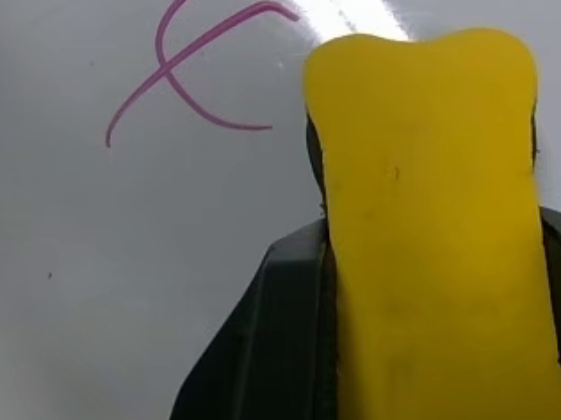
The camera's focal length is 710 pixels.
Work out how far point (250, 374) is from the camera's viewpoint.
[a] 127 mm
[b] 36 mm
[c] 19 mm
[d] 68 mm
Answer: d
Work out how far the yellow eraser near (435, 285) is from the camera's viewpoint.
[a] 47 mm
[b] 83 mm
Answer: b
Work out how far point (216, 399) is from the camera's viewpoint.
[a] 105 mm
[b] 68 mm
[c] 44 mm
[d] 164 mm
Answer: b
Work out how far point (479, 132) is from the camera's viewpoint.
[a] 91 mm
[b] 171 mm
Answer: a
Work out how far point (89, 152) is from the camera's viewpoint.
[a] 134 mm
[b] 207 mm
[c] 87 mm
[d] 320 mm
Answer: a
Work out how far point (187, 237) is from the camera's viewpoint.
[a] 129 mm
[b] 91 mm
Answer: a
